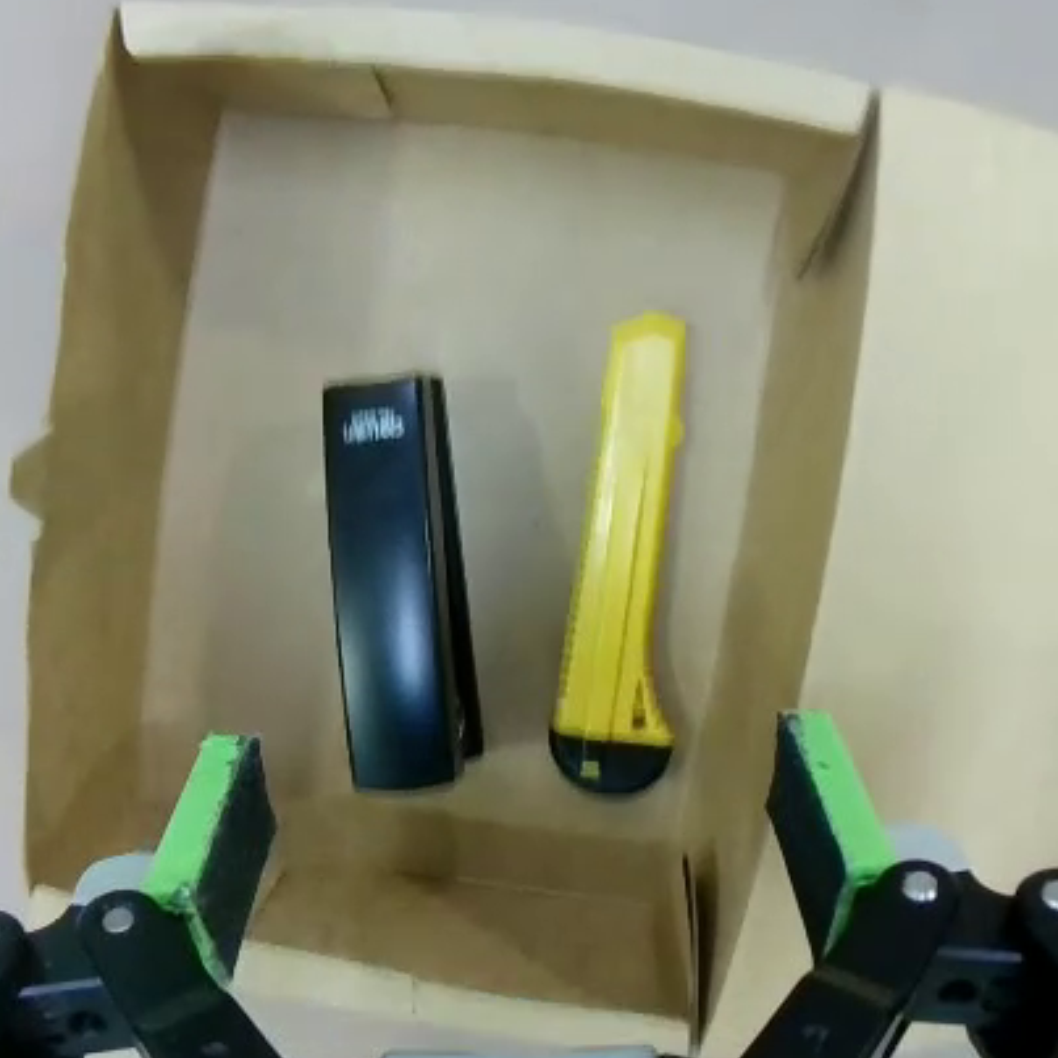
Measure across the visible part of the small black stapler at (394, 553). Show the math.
True size ≈ 10.8 cm
Endpoints: (375, 381), (420, 788)
Size in the image = √((420 - 375)² + (788 - 381)²) = 409 px
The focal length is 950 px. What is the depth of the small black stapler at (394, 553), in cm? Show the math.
Distance from the camera = focal length · true size / size in the image = 950 · 10.8 / 409 = 25.1 cm
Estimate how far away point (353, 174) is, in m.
0.283
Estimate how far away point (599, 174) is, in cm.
27.6
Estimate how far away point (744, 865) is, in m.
0.209
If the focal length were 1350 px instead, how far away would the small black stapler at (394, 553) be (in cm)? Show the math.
Distance from the camera = focal length · true size / size in the image = 1350 · 10.8 / 409 = 35.6 cm
